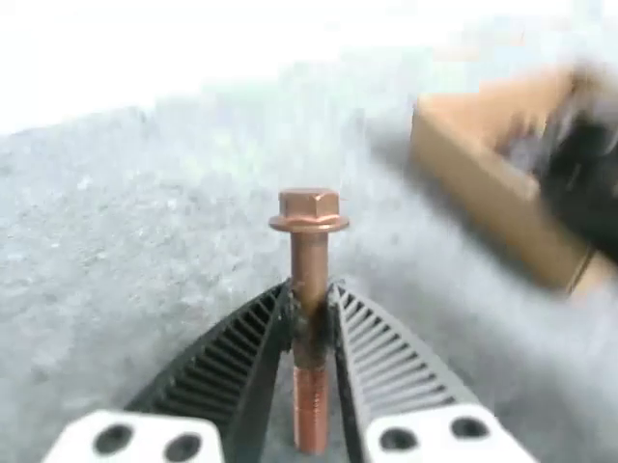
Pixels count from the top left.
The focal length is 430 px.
Q: Tell me the distance from the viewpoint to pixel (193, 90).
A: 41.4 centimetres
Q: farther from camera: pixel (294, 227) than pixel (440, 197)?
A: No
Q: depth of pixel (79, 81)
A: 36.3 centimetres
Q: What's the depth of pixel (465, 353) in this frame?
A: 22.6 centimetres
Q: If you measured straight from pixel (227, 258) to pixel (465, 353) with a ruler, what would you get?
A: 14.9 centimetres
Q: depth from camera for pixel (529, 328)
A: 23.8 centimetres
